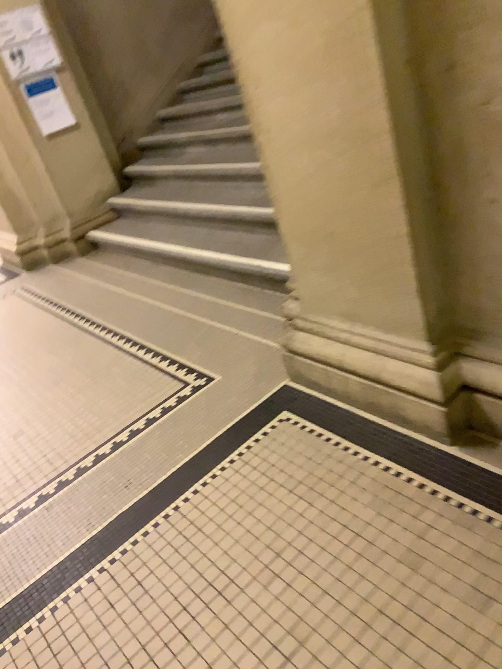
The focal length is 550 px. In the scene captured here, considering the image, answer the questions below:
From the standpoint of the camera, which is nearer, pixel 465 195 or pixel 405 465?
pixel 465 195

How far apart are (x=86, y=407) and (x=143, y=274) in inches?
57.7

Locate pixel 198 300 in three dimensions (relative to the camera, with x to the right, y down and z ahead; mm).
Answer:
(-285, -150, 3098)

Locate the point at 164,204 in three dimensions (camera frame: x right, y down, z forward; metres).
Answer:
(-0.64, -0.93, 4.18)

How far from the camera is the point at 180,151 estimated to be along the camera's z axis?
15.6 ft

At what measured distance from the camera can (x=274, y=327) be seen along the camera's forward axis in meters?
2.59

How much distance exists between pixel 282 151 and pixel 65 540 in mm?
1400

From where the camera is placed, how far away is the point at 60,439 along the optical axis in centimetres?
229

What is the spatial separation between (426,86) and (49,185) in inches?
151

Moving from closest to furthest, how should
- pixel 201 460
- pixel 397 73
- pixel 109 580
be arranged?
pixel 397 73, pixel 109 580, pixel 201 460

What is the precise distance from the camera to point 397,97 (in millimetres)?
1308

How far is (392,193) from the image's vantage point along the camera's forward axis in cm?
145

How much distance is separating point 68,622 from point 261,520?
1.93 ft

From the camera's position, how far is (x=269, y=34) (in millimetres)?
1486

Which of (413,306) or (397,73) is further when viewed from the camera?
(413,306)

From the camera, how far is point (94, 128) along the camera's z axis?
182 inches

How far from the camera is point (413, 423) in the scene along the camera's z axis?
1.73m

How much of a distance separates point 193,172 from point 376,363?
2989 millimetres

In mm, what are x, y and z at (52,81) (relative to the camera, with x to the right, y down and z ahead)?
(-1529, -1909, 4285)

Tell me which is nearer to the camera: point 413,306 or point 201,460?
point 413,306

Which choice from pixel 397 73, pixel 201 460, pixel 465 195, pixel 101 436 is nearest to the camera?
pixel 397 73

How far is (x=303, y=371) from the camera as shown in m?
2.10

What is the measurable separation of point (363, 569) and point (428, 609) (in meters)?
0.18
